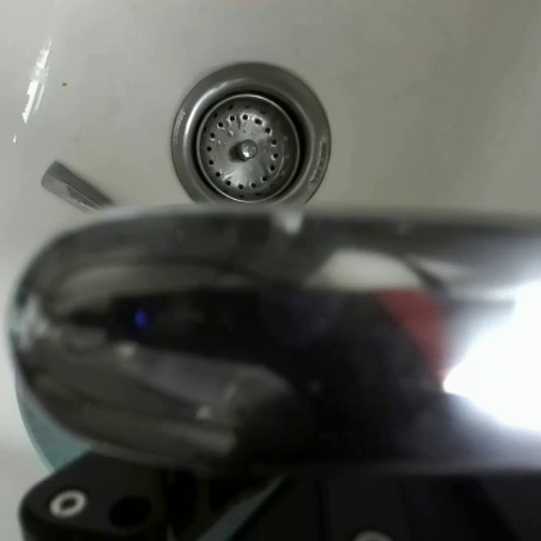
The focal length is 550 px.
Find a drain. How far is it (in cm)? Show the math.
Position in the image: (250, 130)
Opposite edges: (173, 133), (328, 133)
Apparent span = 328 − 173 = 155 px
Actual span ≈ 11.3 cm
Distance = focal length × actual span / apparent span = 550 × 11.3 / 155 = 40.1 cm
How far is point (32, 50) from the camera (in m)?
0.384
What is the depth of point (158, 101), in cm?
39.5
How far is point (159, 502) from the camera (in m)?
0.087
